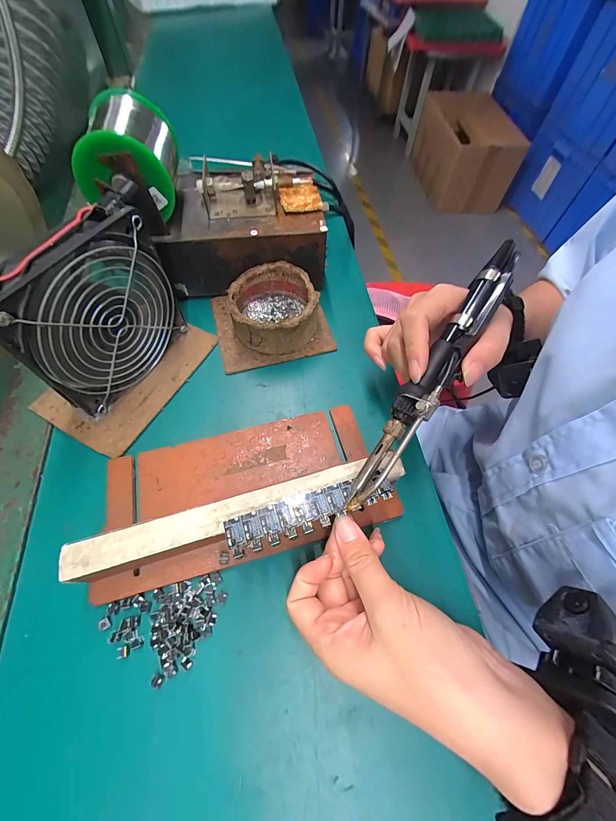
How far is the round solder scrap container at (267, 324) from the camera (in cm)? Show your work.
Opposite edges: (275, 262), (274, 355)
True span across the view ≈ 9.0 cm
Span in the image = √((275 - 274)² + (355 - 262)²) = 93 px
Focal length ≈ 320 px
Depth = focal length · true span / span in the image = 320 · 9.0 / 93 = 31.0 cm
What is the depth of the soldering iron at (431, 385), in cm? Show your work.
Opposite edges: (518, 252), (345, 510)
True span across the view ≈ 19.7 cm
Span in the image = √((518 - 345)² + (510 - 252)²) = 311 px
Depth = focal length · true span / span in the image = 320 · 19.7 / 311 = 20.3 cm
